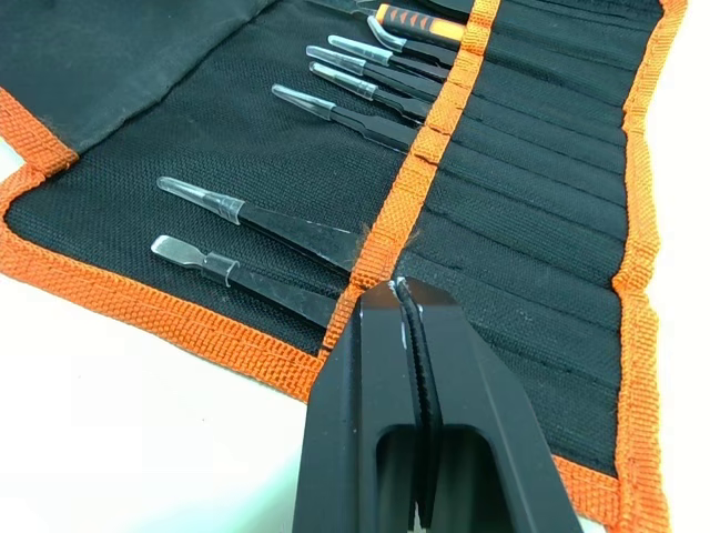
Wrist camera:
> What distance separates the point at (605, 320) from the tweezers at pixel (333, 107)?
Estimated: 10.3 cm.
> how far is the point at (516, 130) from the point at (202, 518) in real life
Close to 14.5 cm.
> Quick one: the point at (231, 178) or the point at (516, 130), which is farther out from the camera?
The point at (516, 130) is more distant.
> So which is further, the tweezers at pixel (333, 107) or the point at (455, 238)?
The tweezers at pixel (333, 107), I'd say.
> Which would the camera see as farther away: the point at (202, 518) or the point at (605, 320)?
Probably the point at (605, 320).
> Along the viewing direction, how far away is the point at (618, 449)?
Depth: 9.2 cm.
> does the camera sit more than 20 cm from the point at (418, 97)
no
